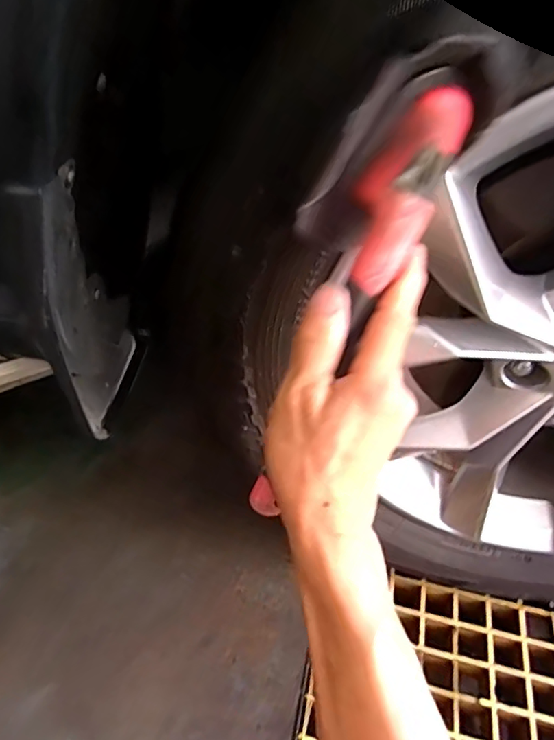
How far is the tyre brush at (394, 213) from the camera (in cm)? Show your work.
Edge pixels: (512, 79), (340, 365)
Real size across the view ≈ 18.5 cm
Size in pixels = √((512 - 340)² + (365 - 79)²) = 334 px
Focal length ≈ 530 px
Depth = focal length · real size / size in pixels = 530 · 18.5 / 334 = 29.4 cm
